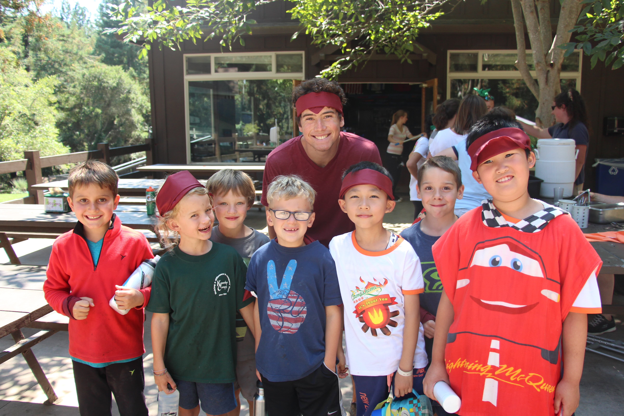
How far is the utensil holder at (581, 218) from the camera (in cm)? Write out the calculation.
Endpoints: (580, 206), (580, 228)
Actual size ≈ 15.6 cm
Size in pixels = 228 - 206 = 22 px
Focal length ≈ 430 px
Distance from the camera = focal length * actual size / size in pixels = 430 * 15.6 / 22 = 304.9 cm
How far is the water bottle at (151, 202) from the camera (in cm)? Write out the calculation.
Endpoints: (151, 186), (151, 215)
Actual size ≈ 29.6 cm
Size in pixels = 215 - 186 = 29 px
Distance from the camera = focal length * actual size / size in pixels = 430 * 29.6 / 29 = 438.9 cm
